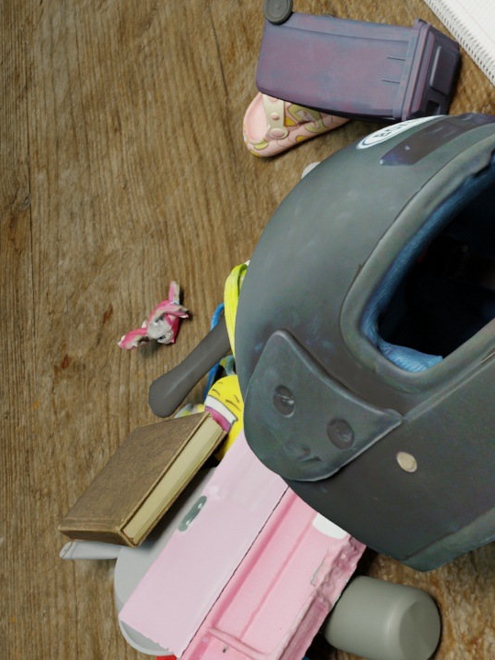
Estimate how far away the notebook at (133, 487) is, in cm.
86.3
